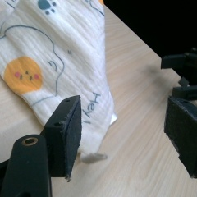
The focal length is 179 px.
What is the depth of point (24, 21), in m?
0.158
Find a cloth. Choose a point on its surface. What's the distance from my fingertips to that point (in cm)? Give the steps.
Where the fingertips would meet: pixel (123, 110), depth ≈ 11.4 cm
Cloth: pixel (57, 65), depth ≈ 16.0 cm
Forward = object depth - fingertip depth = 16.0 - 11.4 = 4.6 cm
Right of the fingertips ≈ -5.6 cm
Down from the fingertips ≈ -3.7 cm
Straight-line distance = √(forward² + right² + down²) = √(4.6² + (-5.6)² + (-3.7)²) = 8.1 cm
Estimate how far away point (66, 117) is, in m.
0.077
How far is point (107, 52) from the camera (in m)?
0.306
